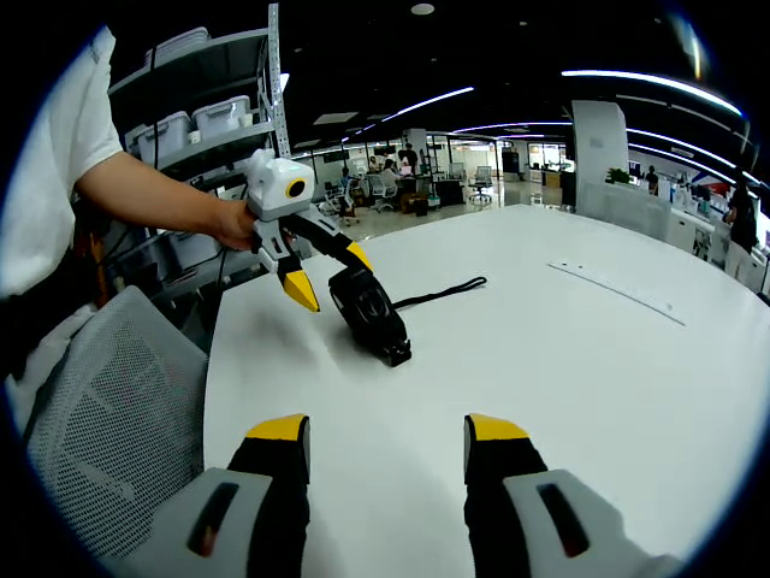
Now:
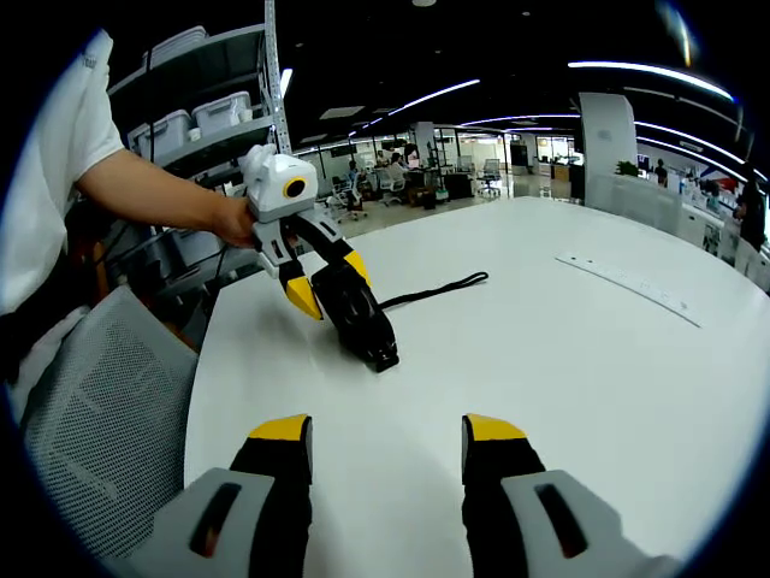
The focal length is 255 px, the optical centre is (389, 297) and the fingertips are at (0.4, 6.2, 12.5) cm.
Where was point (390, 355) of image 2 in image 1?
[404, 350]
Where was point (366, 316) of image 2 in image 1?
[383, 315]
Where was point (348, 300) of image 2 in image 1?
[368, 300]
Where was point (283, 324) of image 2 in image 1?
[290, 325]
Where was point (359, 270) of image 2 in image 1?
[364, 261]
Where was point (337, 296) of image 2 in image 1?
[354, 298]
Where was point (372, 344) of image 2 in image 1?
[387, 342]
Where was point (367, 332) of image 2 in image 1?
[381, 332]
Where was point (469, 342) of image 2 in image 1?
[472, 340]
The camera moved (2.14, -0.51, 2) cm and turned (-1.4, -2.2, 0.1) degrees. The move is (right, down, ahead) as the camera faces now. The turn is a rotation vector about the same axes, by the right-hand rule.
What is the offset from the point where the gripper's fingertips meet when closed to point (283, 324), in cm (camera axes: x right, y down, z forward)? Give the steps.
In image 1: (290, 325)
Lens distortion: too large to triangulate
Depth by eye ≈ 33.5 cm
Right of the camera ≈ -15.0 cm
Down from the camera ≈ 3.8 cm
From the fingertips = (right, down, depth) - fingertips = (-15.0, 3.8, 33.5) - (0.4, 6.2, 12.5) = (-15.4, -2.4, 21.0) cm
Between the fingers? no
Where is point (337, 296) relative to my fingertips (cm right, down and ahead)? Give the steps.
In image 1: (354, 298)
Lens distortion: small
With the camera's turn undone = (354, 298) rotated by (1.4, 2.2, -0.1) degrees = (364, 292)
Disparity in x = 364 - 337 = 27 px
Pixels from centre = 364 - 389 = -25 px
Depth = (focal length * move right - pixels from centre * move ahead) / disparity = (255 * 2.14 - (-25) * 2) / 27 = (545.7 - (-50)) / 27 = 595.7 / 27 = 22.1 cm
Right of the camera = (x - centre x) * depth / focal length = (337 - 389) * 22.1 / 255 = -4.5 cm
Down from the camera = (y - centre y) * depth / focal length = (296 - 297) * 22.1 / 255 = -0.1 cm
From the fingertips = (right, down, depth) - fingertips = (-4.5, -0.1, 22.1) - (0.4, 6.2, 12.5) = (-4.9, -6.3, 9.6) cm
Between the fingers? no
